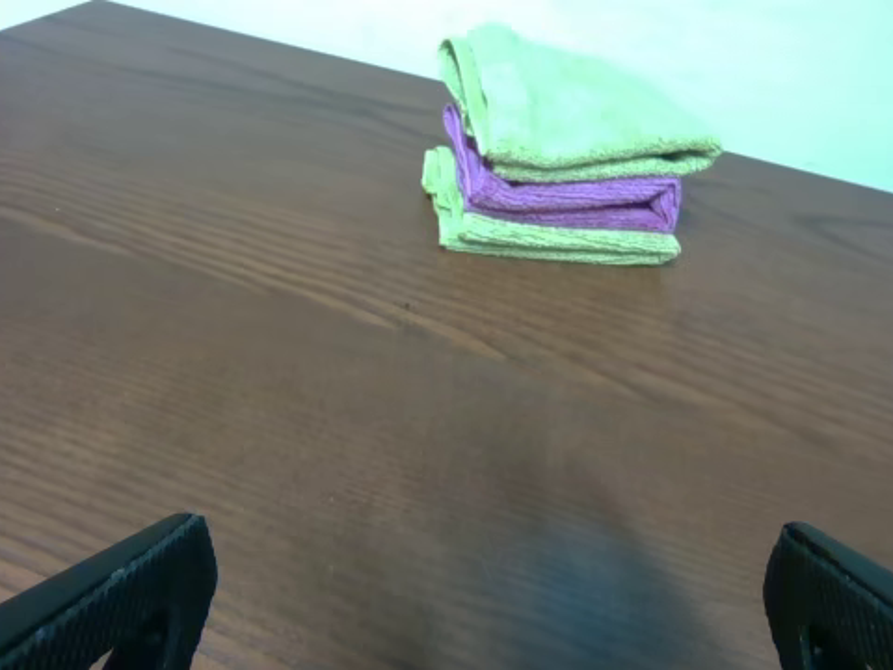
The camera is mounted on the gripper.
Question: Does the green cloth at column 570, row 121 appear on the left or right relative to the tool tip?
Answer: For the green cloth at column 570, row 121, it's right.

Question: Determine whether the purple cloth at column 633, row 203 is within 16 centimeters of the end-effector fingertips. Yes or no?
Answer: No

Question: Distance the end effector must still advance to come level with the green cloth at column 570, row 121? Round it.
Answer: Roughly 12 inches ahead of the tips.

